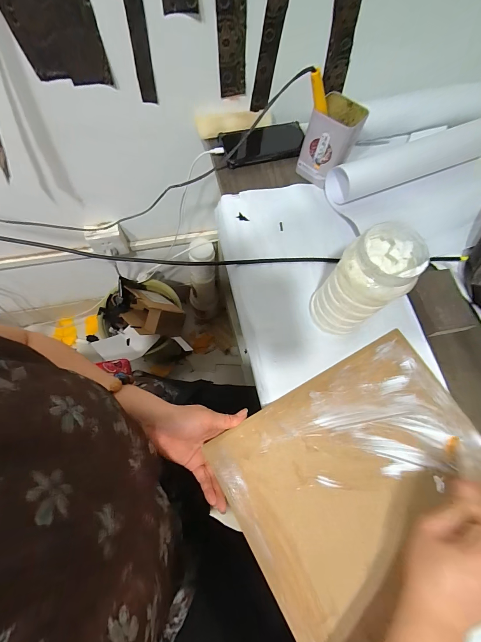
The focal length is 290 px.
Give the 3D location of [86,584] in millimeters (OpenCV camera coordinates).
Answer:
(-101, 172, 181)

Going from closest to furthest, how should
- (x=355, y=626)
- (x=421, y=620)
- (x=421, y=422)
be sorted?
(x=421, y=620), (x=355, y=626), (x=421, y=422)

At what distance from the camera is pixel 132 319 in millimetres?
891

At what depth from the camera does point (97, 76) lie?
1.476 ft

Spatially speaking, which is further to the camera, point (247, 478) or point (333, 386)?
point (333, 386)

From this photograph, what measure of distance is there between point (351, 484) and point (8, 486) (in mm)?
353

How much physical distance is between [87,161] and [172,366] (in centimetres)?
74.5

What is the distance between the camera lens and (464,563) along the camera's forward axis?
9.71 inches

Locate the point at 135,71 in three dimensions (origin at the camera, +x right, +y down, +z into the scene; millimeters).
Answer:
(-175, -410, 476)

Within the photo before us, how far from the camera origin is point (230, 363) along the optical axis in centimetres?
112.8

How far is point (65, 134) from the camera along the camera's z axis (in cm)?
52.0

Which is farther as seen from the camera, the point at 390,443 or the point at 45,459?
the point at 390,443

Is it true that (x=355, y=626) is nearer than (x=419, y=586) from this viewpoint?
No

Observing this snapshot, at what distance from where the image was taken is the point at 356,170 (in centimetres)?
48.6

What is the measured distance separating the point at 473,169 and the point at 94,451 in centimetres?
76.2

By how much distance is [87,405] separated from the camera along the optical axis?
0.253 metres

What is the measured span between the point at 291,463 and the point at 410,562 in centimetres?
14.0

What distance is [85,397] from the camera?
0.260m

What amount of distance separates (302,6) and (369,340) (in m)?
0.507

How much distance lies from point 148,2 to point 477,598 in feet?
2.589

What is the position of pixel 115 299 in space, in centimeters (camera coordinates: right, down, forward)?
(-40.8, -6.8, 91.8)

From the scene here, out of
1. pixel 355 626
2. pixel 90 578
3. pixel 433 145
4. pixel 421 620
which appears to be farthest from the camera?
pixel 433 145

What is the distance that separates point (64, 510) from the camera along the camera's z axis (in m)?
0.189
